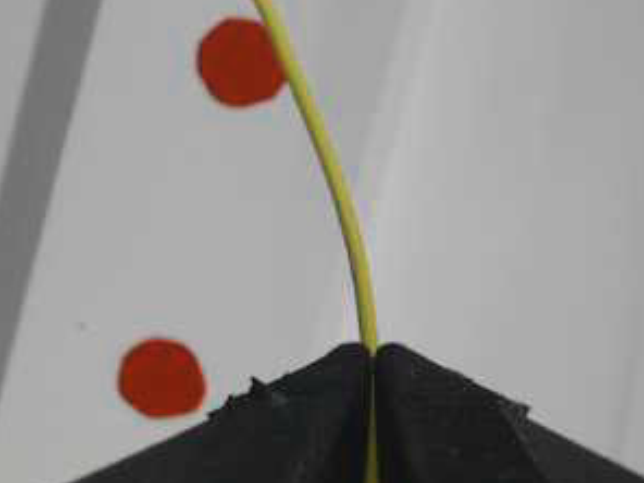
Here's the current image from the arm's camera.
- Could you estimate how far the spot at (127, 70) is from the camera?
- 0.255 meters
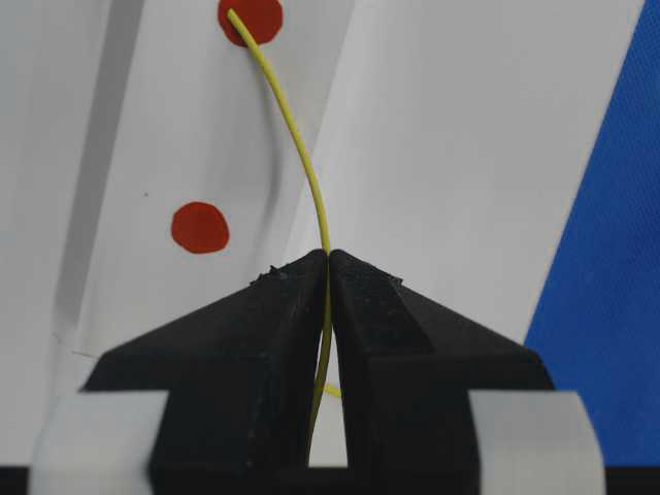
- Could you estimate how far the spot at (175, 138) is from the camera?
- 0.182 meters
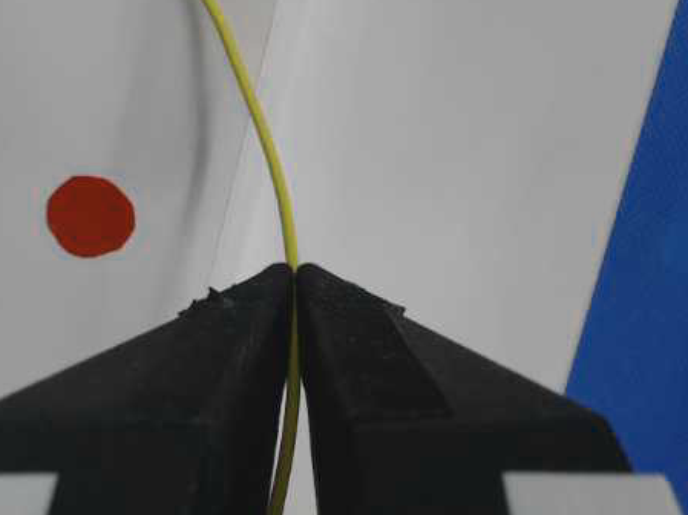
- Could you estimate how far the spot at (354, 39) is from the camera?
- 0.214 meters
